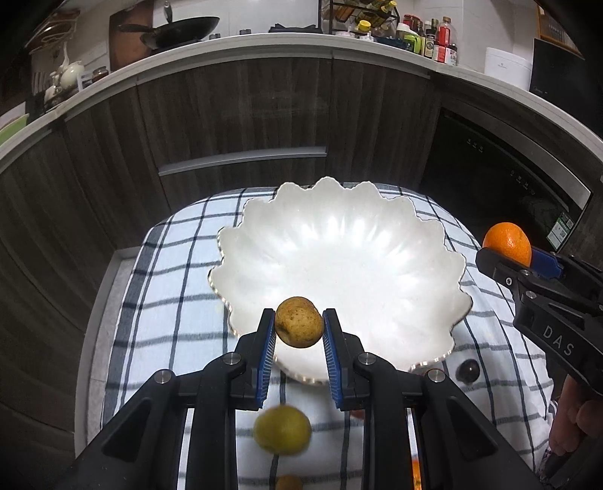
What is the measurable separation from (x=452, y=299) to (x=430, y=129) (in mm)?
742

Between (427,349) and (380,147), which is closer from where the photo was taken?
(427,349)

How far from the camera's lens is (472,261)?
301 millimetres

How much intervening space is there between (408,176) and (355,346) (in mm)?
933

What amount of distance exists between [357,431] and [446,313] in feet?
0.488

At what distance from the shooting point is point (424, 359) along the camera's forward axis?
0.163 metres

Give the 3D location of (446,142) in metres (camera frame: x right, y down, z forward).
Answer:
(0.504, -0.390, 0.597)

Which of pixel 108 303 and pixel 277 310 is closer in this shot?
pixel 277 310

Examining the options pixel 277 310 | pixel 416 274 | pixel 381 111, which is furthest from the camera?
pixel 381 111

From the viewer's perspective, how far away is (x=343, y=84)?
548 millimetres

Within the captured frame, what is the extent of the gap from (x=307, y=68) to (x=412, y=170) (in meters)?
0.562

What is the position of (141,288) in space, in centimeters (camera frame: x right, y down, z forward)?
(-21.5, 4.3, 26.2)

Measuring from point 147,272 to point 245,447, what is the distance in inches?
10.24

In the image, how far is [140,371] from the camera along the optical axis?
0.625 feet

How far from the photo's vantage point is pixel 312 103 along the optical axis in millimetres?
588

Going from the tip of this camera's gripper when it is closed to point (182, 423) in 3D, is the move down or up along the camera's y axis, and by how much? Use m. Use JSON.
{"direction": "down", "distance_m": 0.020}

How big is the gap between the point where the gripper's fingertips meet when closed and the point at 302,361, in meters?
0.084

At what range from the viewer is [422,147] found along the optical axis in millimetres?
724

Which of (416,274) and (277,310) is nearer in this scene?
(277,310)

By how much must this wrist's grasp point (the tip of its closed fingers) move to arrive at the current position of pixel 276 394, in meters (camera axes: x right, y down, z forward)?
(-0.021, 0.097, 0.064)

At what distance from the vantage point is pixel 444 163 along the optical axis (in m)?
0.642

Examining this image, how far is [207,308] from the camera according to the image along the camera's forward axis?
0.836 ft

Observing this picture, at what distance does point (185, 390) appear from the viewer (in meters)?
0.061

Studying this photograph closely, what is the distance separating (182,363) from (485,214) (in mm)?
778

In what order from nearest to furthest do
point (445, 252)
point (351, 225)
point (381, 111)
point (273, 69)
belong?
point (445, 252) < point (351, 225) < point (273, 69) < point (381, 111)

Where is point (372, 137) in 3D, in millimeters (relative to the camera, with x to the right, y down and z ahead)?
(254, -413, 691)

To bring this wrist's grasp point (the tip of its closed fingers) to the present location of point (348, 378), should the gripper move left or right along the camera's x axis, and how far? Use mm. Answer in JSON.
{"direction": "right", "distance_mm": 17}
